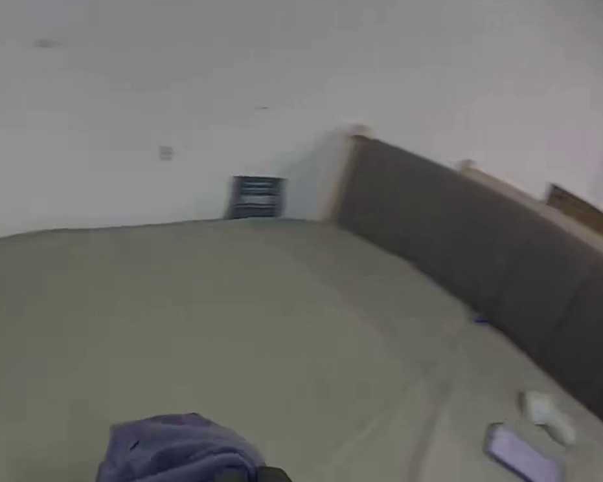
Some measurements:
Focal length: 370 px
<question>How far away does the spot at 79,220 sit from the point where this was shot? Tell me briefly.</question>
<answer>The spot at 79,220 sits about 0.850 metres away.</answer>
<question>closer one? the spot at 486,302 / the spot at 395,60
Tell me briefly.</question>
<answer>The spot at 486,302 sits closer.</answer>
<question>Measure the straight-line distance from the spot at 45,435 to the spot at 166,167. Tell me briefly.</question>
<answer>Looks like 0.775 metres.</answer>
<question>How far apart, point to point, are the spot at 32,212 and the spot at 79,220? Tell me briefly.</question>
<answer>Best guess: 0.128 metres.</answer>
<question>Next, the distance between the spot at 395,60 and the spot at 342,435. Tell me briefly.</question>
<answer>Around 1.249 metres, point to point.</answer>
<question>Find the depth of the spot at 342,435. Tell me briefly.</question>
<answer>0.434 metres.</answer>
